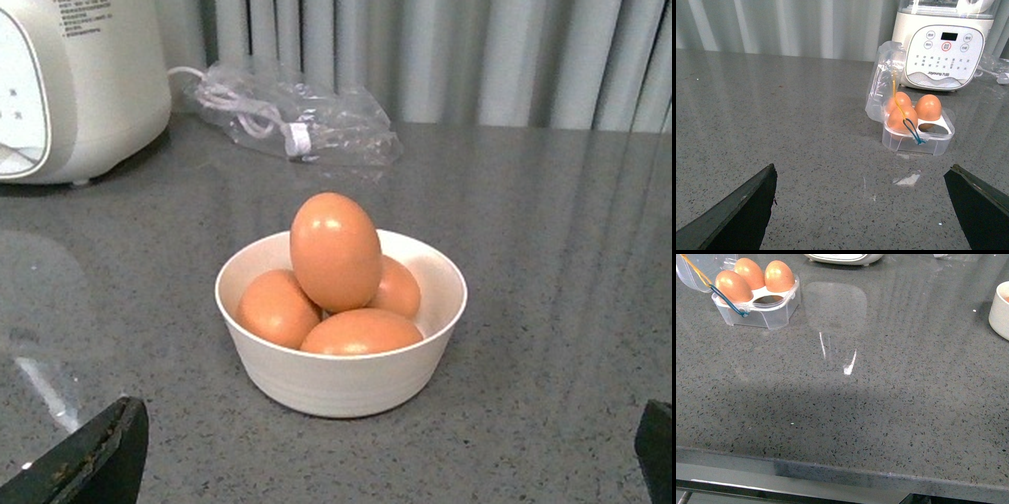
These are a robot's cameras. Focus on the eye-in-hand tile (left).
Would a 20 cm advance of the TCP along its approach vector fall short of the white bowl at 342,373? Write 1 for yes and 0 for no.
0

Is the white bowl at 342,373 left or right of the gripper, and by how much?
Probably 0.5 cm left.

